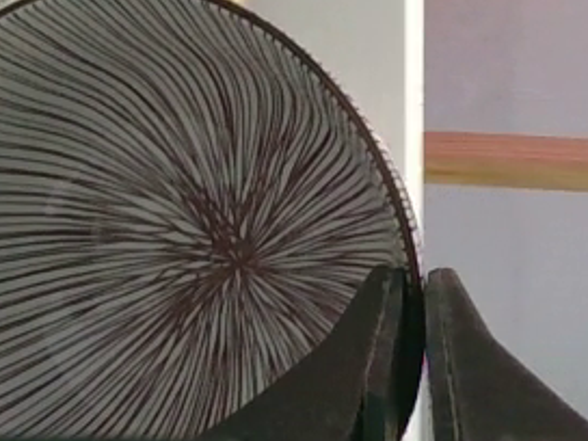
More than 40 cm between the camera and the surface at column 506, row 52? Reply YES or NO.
YES
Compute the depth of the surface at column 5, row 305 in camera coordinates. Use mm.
approximately 169 mm
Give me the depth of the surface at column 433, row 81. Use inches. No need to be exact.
approximately 26 in
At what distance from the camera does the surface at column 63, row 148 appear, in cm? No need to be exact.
approximately 16 cm
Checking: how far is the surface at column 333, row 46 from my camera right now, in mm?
approximately 199 mm
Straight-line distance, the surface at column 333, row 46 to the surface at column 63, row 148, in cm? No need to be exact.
approximately 7 cm
